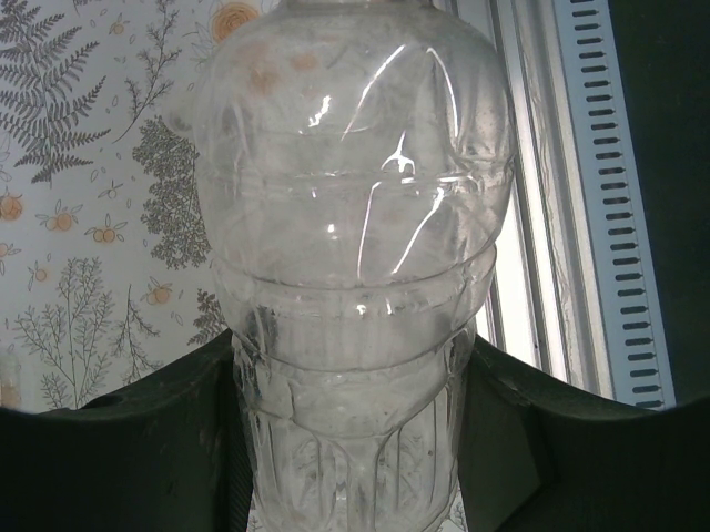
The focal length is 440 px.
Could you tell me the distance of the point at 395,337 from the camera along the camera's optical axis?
0.093 m

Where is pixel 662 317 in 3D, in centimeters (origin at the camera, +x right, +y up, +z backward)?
(21.7, -3.5, -30.0)

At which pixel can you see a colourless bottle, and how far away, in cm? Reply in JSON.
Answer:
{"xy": [355, 222], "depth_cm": 8.5}

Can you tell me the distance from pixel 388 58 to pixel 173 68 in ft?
1.011

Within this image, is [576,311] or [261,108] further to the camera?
[576,311]

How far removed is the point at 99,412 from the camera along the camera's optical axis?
0.065 metres

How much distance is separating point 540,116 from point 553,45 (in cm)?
5.6

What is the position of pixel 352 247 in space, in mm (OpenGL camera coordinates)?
(0, 4, -86)

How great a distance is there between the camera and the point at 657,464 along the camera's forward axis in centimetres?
4.8

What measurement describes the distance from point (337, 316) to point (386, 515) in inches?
2.21

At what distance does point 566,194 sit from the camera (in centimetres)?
31.0

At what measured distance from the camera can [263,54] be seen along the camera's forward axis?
0.084 meters

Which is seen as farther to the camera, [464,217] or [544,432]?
[464,217]

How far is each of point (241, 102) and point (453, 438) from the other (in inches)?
3.76

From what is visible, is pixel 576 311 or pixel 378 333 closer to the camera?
pixel 378 333

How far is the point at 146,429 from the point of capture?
0.215ft

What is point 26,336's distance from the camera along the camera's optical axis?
315 millimetres

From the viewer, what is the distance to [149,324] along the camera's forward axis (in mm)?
313
